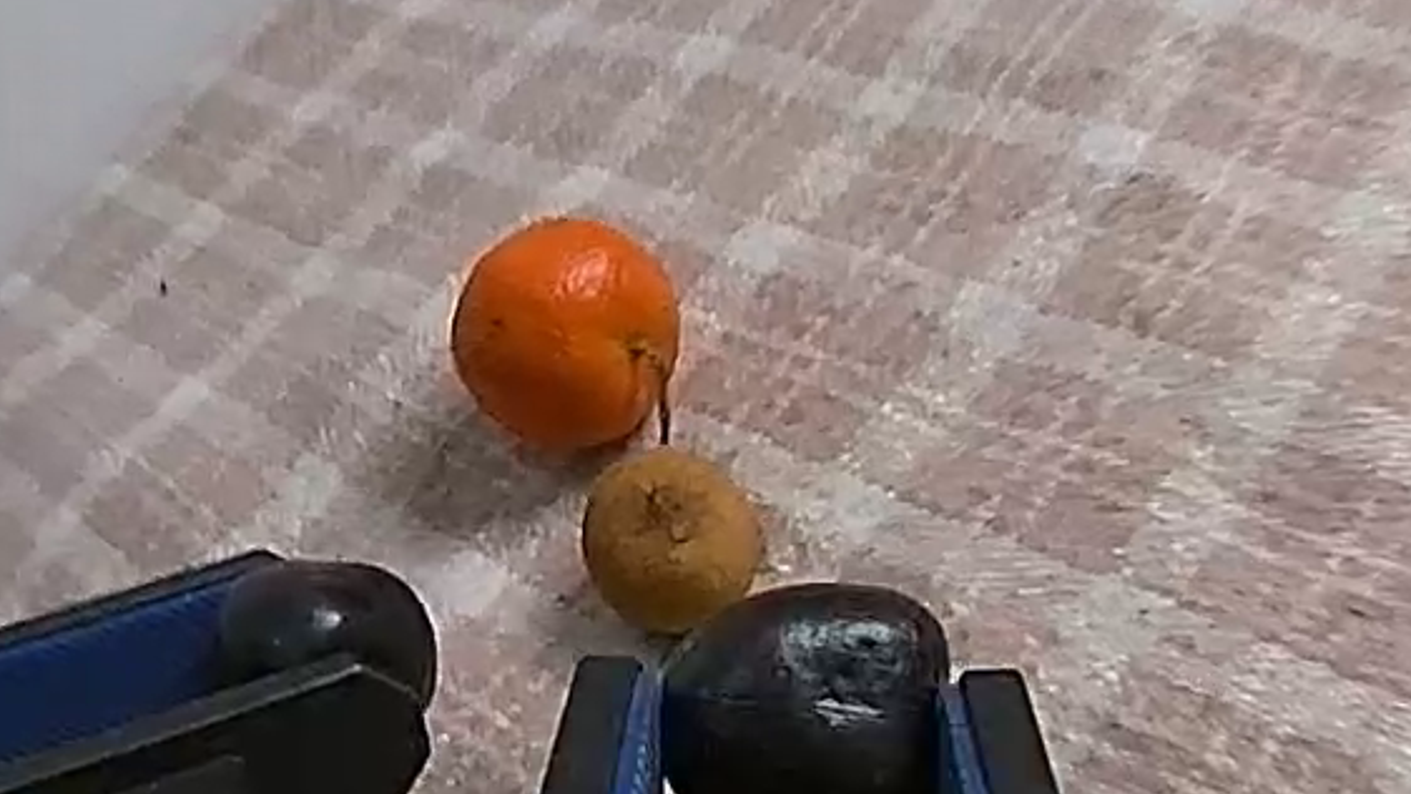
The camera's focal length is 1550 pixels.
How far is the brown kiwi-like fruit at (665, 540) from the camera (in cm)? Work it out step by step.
Actual size ≈ 2.6 cm
Edge pixels: (603, 603), (729, 477)
Size in the image = sqrt((729 - 603)^2 + (603 - 477)^2) = 178 px
Depth = focal length * actual size / size in the image = 1550 * 2.6 / 178 = 22.6 cm
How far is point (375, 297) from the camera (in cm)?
30.5
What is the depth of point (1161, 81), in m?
0.265
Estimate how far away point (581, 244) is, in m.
0.249
